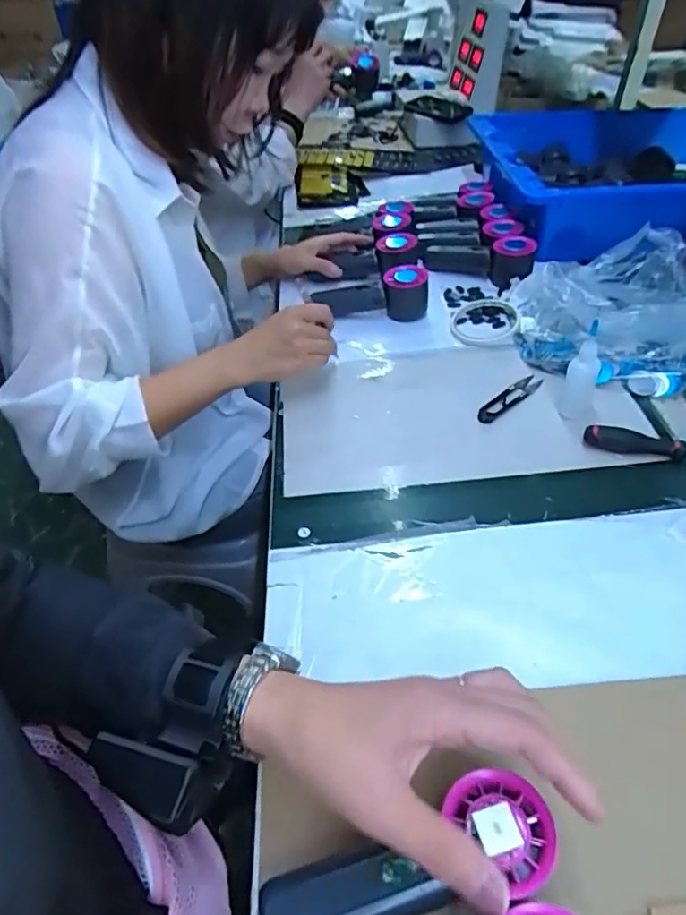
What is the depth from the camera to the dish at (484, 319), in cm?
74.3
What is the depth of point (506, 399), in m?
0.624
